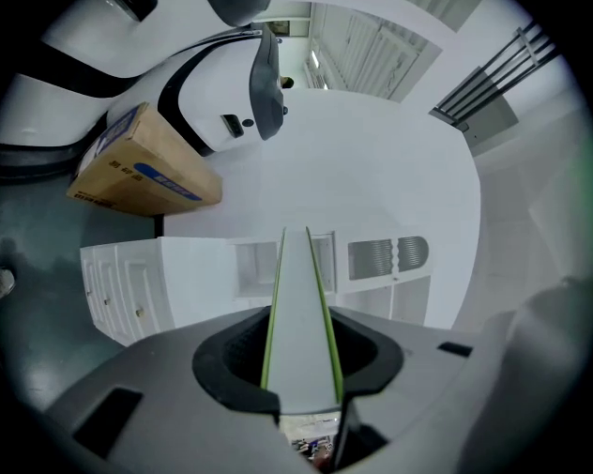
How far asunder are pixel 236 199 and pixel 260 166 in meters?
0.28

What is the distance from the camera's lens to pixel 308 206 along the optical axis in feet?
2.97

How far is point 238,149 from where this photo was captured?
0.90 metres

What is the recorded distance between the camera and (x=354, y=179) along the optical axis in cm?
92.9

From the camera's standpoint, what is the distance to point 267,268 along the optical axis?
0.85m

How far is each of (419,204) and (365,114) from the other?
3.047 ft

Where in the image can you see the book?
[299, 298]

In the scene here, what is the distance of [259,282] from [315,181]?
752 mm

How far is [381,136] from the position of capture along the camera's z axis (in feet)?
3.18

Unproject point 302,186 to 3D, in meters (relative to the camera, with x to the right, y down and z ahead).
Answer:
(0.041, -0.337, 0.909)

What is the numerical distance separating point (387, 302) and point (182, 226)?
1.42 meters

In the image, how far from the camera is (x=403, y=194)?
0.95m

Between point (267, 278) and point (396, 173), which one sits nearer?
point (267, 278)

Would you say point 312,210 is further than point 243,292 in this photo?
Yes

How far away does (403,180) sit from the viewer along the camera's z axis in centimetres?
95.3

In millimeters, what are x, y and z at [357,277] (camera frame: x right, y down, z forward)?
(289, 193, 633)

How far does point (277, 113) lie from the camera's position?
520 millimetres
